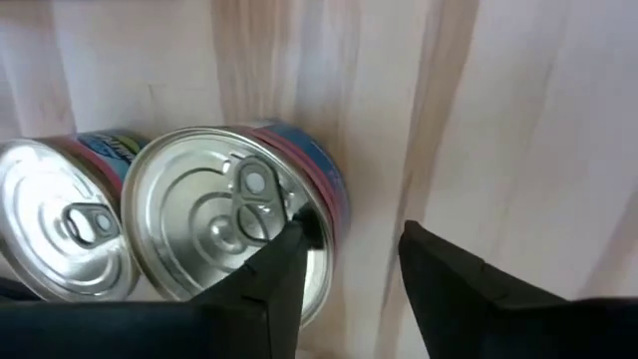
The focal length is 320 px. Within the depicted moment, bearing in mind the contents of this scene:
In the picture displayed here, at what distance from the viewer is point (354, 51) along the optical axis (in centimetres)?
12.4

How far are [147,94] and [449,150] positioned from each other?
0.14 metres

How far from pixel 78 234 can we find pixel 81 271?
0.02 meters

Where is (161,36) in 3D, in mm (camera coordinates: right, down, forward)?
(-73, -67, 146)

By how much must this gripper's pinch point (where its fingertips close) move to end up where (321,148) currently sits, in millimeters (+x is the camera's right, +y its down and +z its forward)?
(-10, -33, 22)

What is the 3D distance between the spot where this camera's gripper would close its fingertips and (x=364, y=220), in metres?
0.04

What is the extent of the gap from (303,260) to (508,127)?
8.8 centimetres

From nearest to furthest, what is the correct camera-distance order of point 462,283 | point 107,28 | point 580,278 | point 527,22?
point 462,283
point 527,22
point 580,278
point 107,28

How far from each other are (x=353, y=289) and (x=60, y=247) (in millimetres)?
136

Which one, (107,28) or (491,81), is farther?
(107,28)

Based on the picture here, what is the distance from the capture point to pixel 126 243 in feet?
0.42

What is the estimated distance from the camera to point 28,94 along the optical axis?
7.26 inches

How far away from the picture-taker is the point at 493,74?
0.368 feet

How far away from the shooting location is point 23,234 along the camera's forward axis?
142 mm

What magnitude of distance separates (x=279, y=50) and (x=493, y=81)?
0.270ft

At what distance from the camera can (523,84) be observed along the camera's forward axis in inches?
4.35

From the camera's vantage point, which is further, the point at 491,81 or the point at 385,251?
the point at 385,251

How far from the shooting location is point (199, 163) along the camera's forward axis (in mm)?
111

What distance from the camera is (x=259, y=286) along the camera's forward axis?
0.06 m

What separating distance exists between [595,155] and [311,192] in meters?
0.10

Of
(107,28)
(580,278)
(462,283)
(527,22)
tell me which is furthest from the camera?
(107,28)

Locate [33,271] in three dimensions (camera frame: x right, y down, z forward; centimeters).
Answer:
(-13.3, 4.1, 14.7)

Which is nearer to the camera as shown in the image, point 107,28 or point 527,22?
point 527,22

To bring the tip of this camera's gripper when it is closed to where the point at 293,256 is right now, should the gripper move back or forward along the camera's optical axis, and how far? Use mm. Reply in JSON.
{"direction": "back", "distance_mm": 30}

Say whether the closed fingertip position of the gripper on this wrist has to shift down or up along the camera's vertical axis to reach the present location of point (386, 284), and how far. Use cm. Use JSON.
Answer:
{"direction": "down", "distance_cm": 3.0}

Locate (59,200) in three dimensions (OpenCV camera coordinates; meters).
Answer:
(-0.110, 0.008, 0.134)

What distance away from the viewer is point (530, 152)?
11.7 centimetres
